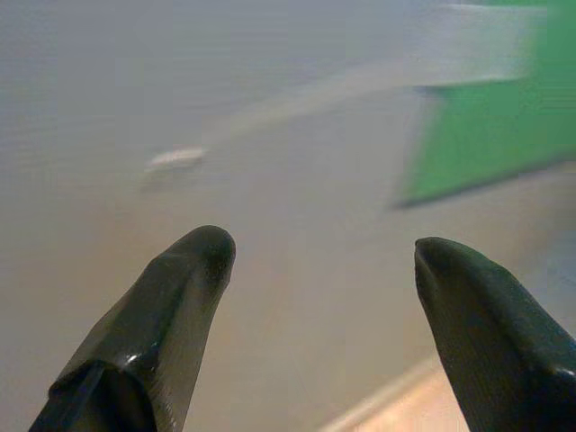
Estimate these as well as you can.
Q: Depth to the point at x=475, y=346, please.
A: 0.070 metres or so.
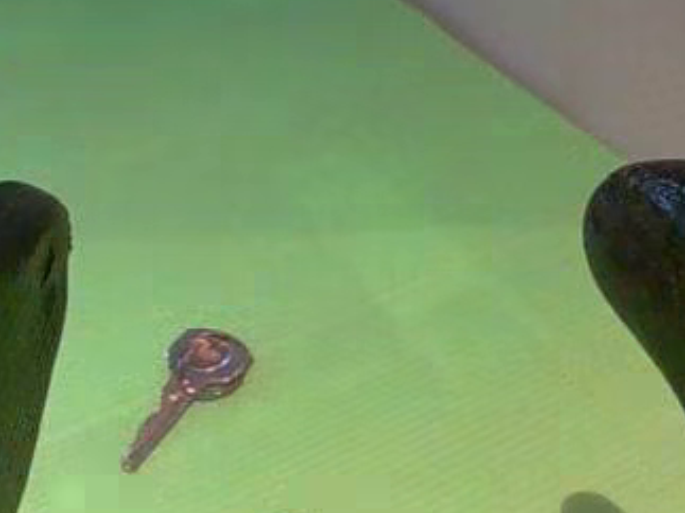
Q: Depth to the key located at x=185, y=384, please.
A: 0.241 metres or so.
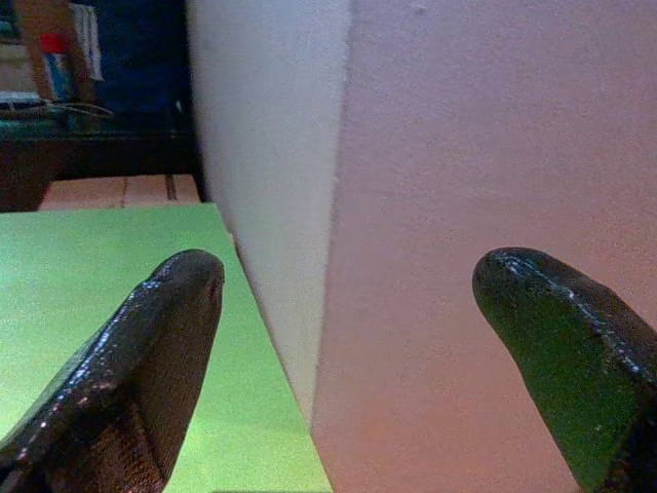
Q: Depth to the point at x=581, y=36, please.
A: 0.210 metres or so.
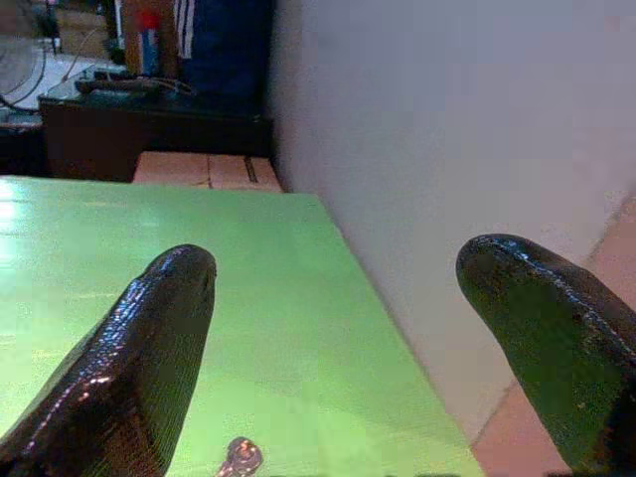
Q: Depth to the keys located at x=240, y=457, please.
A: 0.273 metres or so.
